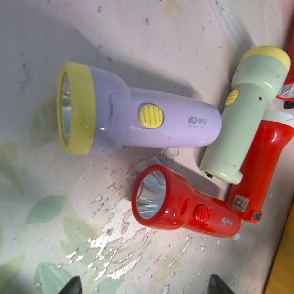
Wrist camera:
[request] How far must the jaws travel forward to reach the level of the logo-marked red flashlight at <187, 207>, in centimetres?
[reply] 4.7
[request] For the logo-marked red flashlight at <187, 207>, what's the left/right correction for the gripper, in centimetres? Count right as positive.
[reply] 3.1
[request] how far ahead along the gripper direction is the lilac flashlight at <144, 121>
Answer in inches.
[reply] 2.0
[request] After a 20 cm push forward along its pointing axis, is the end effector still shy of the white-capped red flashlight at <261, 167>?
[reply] No
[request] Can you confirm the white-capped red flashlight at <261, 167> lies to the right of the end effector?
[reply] Yes
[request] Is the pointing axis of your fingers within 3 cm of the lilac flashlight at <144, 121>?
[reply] No
